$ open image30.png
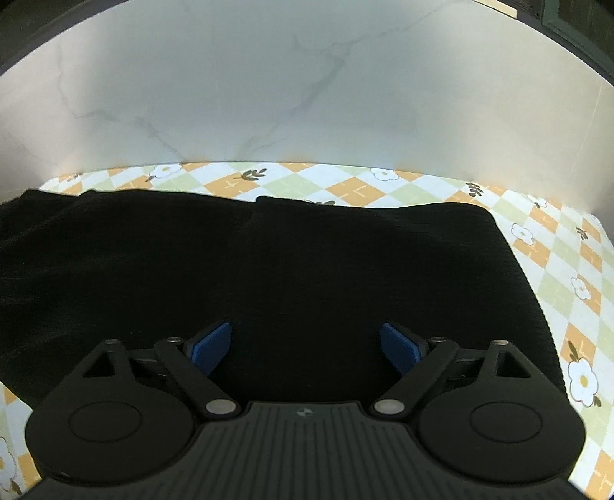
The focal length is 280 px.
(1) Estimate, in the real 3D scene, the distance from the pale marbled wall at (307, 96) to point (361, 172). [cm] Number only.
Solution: 12.6
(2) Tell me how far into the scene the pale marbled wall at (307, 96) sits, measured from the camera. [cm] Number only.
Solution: 33.0
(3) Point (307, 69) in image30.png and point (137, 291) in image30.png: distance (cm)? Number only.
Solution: 31.2
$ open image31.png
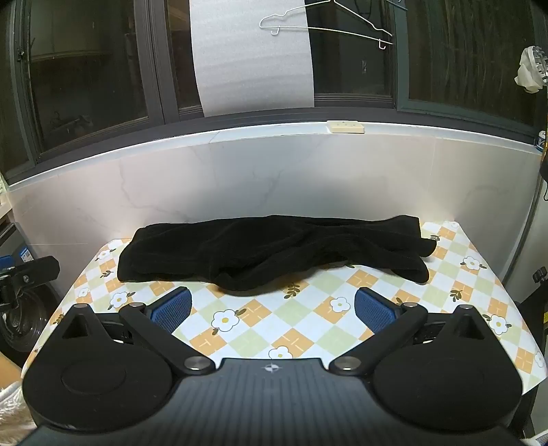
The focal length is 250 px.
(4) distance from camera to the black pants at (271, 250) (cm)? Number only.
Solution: 58.0
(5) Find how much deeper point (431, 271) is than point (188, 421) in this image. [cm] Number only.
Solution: 49.7
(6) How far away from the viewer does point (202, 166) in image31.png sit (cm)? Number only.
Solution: 62.1
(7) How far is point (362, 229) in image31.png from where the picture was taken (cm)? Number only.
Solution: 59.4
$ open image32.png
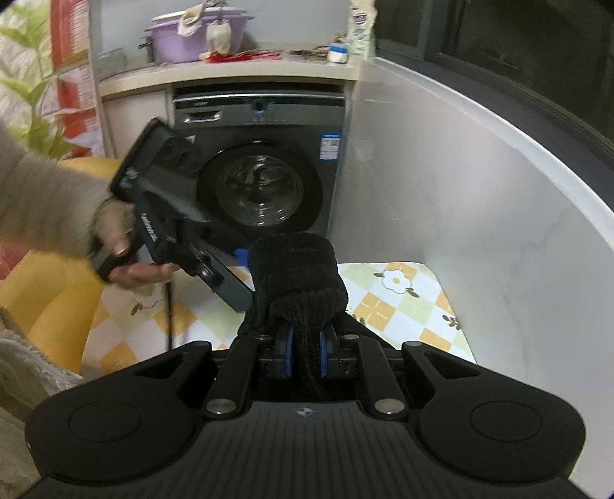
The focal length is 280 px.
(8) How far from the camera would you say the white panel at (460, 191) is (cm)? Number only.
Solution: 38.1
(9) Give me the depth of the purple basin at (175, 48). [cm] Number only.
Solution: 81.8
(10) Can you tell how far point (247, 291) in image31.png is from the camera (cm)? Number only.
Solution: 52.8
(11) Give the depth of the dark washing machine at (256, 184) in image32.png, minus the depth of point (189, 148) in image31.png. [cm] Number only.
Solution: 52.8
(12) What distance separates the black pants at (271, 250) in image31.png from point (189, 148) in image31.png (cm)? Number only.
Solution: 32.2
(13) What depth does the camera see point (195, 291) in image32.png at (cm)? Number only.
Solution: 42.5
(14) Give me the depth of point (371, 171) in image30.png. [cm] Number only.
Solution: 37.5
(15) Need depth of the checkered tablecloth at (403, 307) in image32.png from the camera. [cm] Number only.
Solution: 43.1
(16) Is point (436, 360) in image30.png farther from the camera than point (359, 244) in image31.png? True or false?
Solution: False
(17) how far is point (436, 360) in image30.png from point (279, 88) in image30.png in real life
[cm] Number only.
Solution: 35.4
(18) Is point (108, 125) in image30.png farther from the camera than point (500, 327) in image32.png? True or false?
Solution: True
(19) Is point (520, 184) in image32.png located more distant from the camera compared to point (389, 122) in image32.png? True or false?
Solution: False
